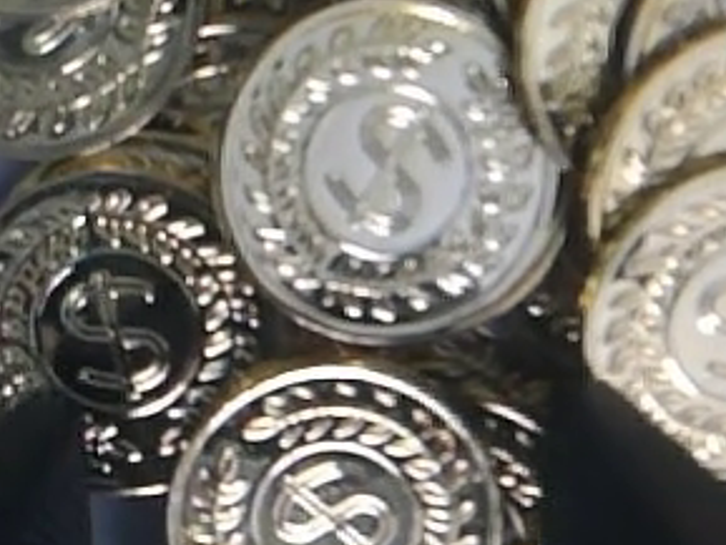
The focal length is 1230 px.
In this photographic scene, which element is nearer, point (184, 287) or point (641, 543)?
point (641, 543)

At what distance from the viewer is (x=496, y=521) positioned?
130mm

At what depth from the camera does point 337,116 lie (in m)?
0.119

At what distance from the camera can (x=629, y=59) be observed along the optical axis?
0.117 m

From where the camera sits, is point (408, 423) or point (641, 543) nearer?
point (641, 543)

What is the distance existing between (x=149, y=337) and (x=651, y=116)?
0.054 metres

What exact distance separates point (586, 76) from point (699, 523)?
0.045 m

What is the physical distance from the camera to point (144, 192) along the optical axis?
12.2 centimetres

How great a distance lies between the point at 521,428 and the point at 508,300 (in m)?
0.014

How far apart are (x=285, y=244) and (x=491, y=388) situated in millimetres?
26

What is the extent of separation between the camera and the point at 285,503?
0.424 feet

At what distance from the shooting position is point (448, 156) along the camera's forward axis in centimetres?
12.1

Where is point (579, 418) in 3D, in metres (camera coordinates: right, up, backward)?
(0.019, -0.012, -0.110)

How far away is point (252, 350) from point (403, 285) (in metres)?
0.017

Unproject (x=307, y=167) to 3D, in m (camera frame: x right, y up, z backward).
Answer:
(-0.005, 0.010, -0.120)

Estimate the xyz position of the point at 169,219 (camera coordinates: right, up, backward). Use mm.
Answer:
(-19, 5, -122)

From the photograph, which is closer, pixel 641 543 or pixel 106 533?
pixel 641 543

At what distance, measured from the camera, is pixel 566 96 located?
0.120 m

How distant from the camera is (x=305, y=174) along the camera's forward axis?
12.0cm

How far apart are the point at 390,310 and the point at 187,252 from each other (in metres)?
0.021

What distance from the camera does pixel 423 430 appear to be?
128 mm
